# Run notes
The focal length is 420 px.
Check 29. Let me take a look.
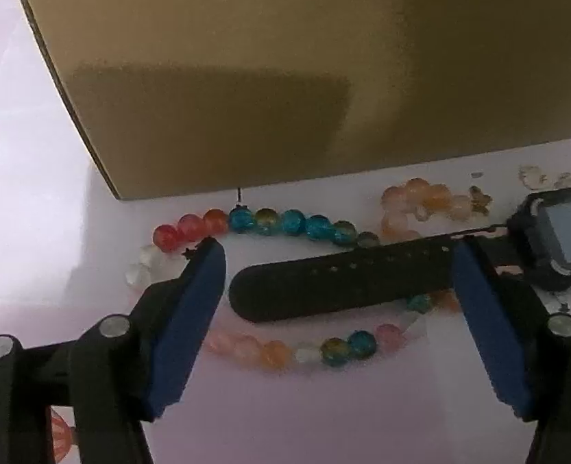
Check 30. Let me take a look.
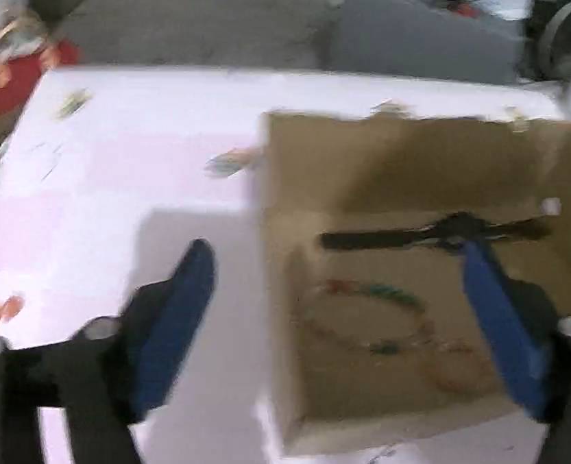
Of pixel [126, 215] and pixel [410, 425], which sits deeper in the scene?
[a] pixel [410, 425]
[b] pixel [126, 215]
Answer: [b] pixel [126, 215]
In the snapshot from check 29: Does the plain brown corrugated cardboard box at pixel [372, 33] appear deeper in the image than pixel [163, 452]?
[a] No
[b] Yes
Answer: [a] No
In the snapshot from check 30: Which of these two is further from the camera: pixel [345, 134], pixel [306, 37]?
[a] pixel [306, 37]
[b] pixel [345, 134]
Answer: [a] pixel [306, 37]
